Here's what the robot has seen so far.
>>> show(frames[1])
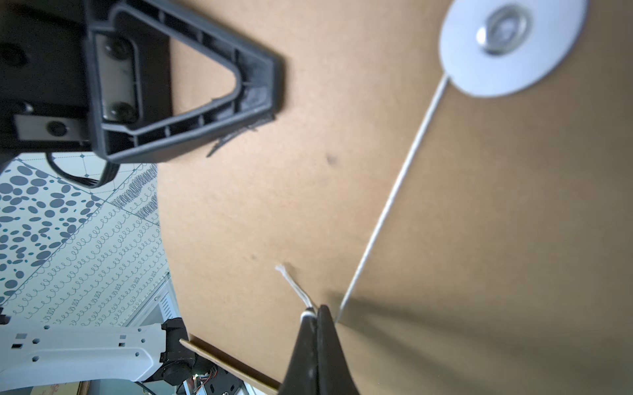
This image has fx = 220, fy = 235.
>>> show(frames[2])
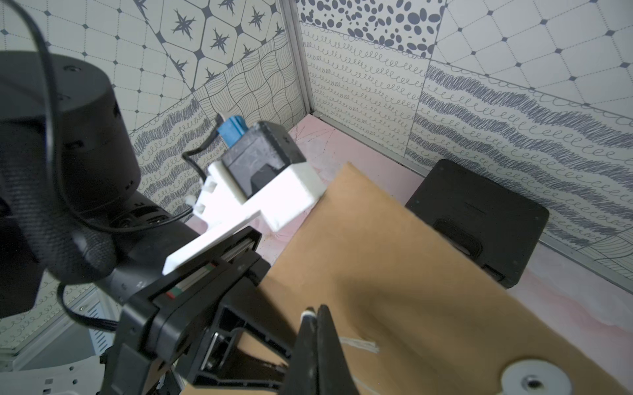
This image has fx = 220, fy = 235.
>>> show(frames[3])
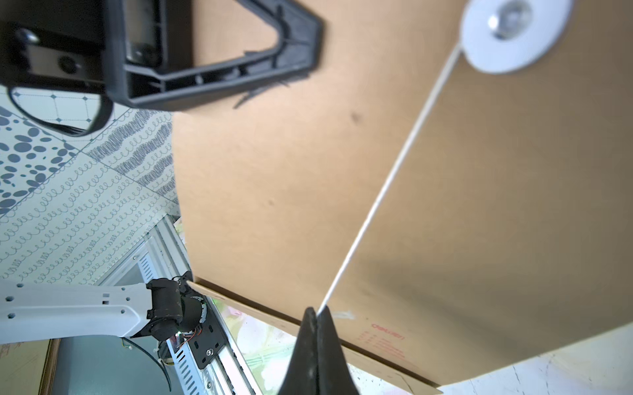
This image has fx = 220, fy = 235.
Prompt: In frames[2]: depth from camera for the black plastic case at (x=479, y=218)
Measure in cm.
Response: About 46.2 centimeters.

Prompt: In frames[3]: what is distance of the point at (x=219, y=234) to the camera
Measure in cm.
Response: About 14.0 centimeters.

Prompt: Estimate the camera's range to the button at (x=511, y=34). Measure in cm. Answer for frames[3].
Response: About 5.6 centimeters.

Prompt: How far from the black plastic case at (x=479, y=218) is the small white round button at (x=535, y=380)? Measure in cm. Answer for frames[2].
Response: About 44.6 centimeters.

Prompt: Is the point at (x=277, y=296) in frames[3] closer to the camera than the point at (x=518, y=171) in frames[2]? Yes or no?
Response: Yes.

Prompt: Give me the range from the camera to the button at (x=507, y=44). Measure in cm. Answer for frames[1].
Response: About 4.3 centimeters.

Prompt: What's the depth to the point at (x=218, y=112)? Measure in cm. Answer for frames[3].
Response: About 9.6 centimeters.

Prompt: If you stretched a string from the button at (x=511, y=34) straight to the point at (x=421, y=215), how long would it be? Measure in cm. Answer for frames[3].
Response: About 6.0 centimeters.

